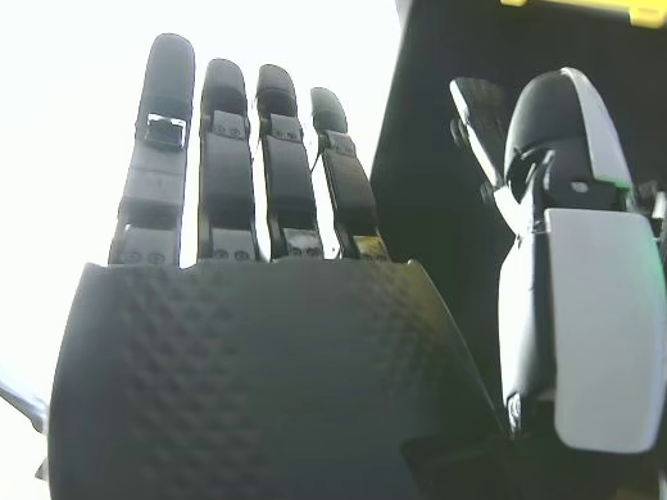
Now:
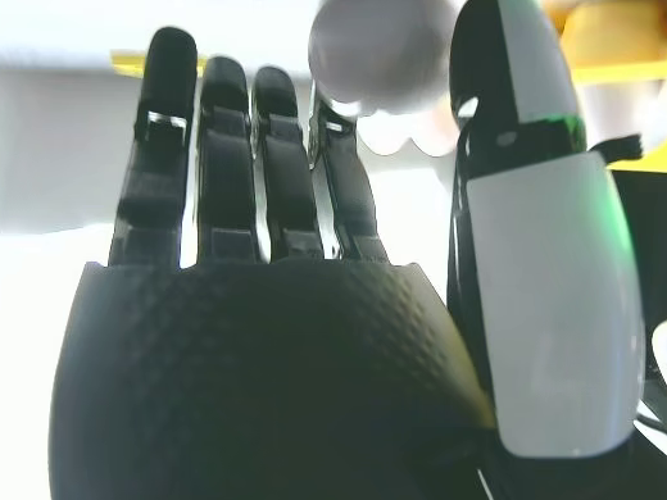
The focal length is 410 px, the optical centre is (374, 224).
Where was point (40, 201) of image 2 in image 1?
out of view
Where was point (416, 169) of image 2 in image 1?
[381, 3]
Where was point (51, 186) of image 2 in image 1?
out of view
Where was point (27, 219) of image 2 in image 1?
out of view
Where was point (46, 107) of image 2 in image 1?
out of view
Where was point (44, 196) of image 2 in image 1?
out of view
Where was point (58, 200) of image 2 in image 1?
out of view
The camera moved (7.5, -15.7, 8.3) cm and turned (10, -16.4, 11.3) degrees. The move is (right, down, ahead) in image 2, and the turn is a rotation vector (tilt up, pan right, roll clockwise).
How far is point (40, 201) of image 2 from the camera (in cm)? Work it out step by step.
Match in image 1: out of view, so can't triangulate
Depth ≈ 32.7 cm
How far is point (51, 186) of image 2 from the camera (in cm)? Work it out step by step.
Match in image 1: out of view, so can't triangulate
Depth ≈ 32.9 cm
